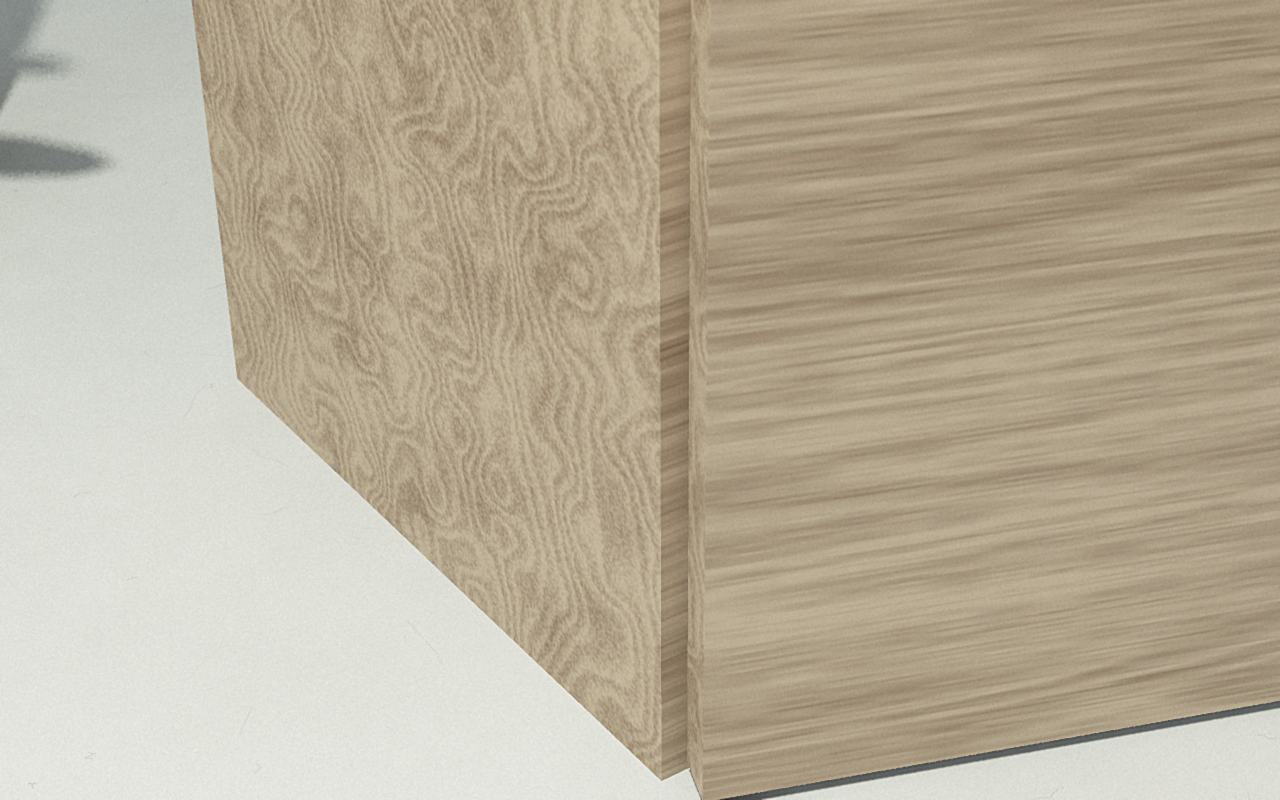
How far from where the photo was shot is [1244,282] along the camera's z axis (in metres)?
0.463

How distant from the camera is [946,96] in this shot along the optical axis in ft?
1.387

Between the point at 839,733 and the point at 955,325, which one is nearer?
the point at 955,325

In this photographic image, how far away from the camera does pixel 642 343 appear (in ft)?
1.498

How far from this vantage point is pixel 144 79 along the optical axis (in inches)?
33.81

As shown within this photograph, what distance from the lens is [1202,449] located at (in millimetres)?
484

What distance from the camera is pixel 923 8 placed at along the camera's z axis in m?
0.412

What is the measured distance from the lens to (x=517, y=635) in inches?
21.81

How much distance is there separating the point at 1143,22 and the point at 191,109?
489 mm

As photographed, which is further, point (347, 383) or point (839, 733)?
point (347, 383)

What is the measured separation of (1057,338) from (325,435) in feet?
0.785

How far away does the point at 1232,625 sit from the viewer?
0.514 metres

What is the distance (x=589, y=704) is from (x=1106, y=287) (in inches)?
6.44

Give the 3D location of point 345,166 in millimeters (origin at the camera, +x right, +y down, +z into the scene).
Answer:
(-74, -58, 553)

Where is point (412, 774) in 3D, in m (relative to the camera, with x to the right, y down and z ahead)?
(-0.053, 0.087, 0.515)

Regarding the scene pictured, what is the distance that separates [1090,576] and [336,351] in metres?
0.214

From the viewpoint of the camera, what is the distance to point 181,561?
23.12 inches

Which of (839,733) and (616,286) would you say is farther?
(839,733)

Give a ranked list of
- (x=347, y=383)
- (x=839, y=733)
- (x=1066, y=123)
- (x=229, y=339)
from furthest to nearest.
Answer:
(x=229, y=339), (x=347, y=383), (x=839, y=733), (x=1066, y=123)

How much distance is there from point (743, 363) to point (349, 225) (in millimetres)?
156

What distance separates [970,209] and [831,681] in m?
0.116

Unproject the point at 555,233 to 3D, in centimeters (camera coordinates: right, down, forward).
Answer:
(-1.8, -3.6, 47.3)

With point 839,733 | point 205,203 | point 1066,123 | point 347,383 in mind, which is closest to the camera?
point 1066,123
